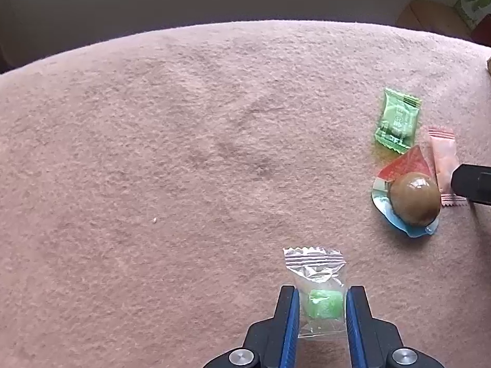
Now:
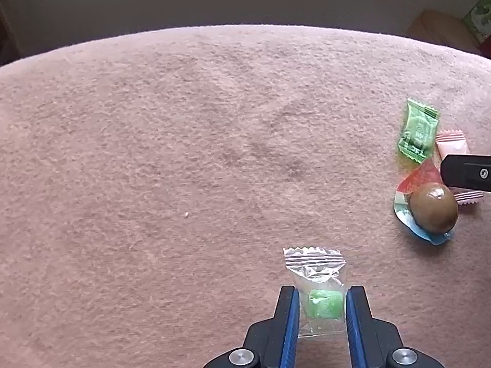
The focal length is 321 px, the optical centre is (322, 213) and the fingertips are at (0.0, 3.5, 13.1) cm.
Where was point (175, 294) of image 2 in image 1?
[146, 301]
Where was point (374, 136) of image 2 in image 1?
[349, 128]
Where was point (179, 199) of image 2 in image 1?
[147, 205]
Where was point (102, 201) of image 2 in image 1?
[75, 210]
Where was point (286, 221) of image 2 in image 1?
[255, 222]
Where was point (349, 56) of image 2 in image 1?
[322, 47]
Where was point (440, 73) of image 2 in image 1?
[421, 59]
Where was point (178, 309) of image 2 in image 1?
[150, 315]
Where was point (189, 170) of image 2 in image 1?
[156, 175]
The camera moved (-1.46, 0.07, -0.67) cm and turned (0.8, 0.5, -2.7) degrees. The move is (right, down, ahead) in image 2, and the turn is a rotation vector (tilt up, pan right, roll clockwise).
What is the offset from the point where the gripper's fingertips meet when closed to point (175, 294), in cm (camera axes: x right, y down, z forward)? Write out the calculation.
Match in image 1: (146, 301)
Lens distortion: too large to triangulate
Depth by eye ≈ 12.2 cm
Right of the camera ≈ -6.2 cm
Down from the camera ≈ 3.4 cm
Offset = (right, down, depth) - fingertips = (-6.2, 3.4, 12.2) - (0.0, 3.5, 13.1) = (-6.2, -0.1, -0.9) cm
Would closing now pinch that exact spot? no
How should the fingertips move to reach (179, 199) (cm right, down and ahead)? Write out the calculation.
Match in image 1: (147, 205)
Lens distortion: too large to triangulate
Depth by eye ≈ 13.4 cm
Right of the camera ≈ -6.4 cm
Down from the camera ≈ -0.6 cm
Offset = (right, down, depth) - fingertips = (-6.4, -0.6, 13.4) - (0.0, 3.5, 13.1) = (-6.4, -4.1, 0.3) cm
Would closing now pinch that exact spot? no
